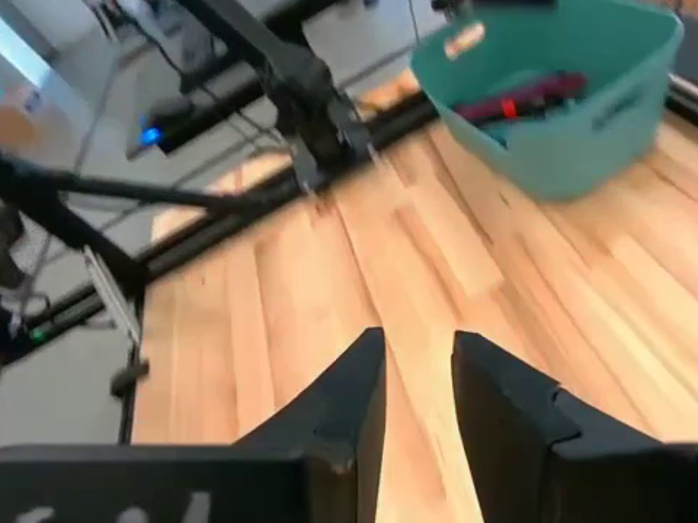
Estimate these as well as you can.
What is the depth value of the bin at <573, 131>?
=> Close to 40 cm.
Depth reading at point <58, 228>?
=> Approximately 65 cm.
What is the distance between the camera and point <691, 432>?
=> Close to 32 cm.
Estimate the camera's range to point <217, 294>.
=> Maybe 66 cm.
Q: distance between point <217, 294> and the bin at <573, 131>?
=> Close to 48 cm.
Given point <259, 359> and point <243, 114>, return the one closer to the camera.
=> Point <259, 359> is closest.
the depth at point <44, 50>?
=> Depth: 555 cm.
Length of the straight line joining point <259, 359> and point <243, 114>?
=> Best guess: 60 cm.
